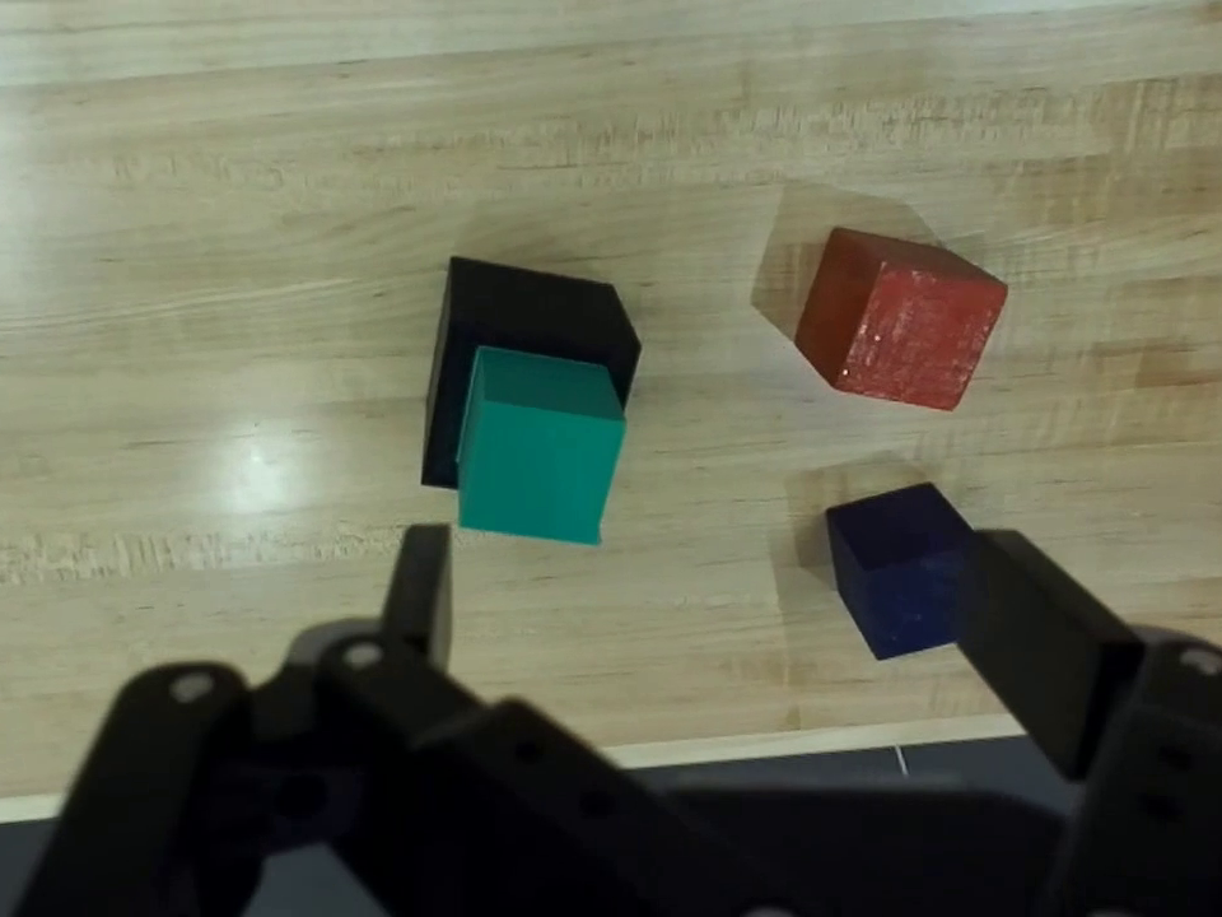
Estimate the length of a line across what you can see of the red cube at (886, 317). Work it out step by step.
Real size ≈ 6.8 cm
Edge pixels: (808, 295), (984, 346)
Size in pixels = √((984 − 808)² + (346 − 295)²) = 183 px
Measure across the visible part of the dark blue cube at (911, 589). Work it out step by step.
Real size ≈ 7.1 cm
Edge pixels: (887, 492), (926, 648)
Size in pixels = √((926 − 887)² + (648 − 492)²) = 161 px
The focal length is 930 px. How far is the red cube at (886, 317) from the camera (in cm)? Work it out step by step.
Distance = focal length × real size / size in pixels = 930 × 6.8 / 183 = 34.6 cm
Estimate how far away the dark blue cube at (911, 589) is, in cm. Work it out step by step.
Distance = focal length × real size / size in pixels = 930 × 7.1 / 161 = 41.0 cm
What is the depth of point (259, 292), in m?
0.368
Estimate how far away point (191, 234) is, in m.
0.356
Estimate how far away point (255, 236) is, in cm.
35.8
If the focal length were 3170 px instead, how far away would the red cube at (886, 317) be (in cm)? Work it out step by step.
Distance = focal length × real size / size in pixels = 3170 × 6.8 / 183 = 117.8 cm
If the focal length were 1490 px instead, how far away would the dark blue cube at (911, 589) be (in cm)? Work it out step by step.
Distance = focal length × real size / size in pixels = 1490 × 7.1 / 161 = 65.7 cm
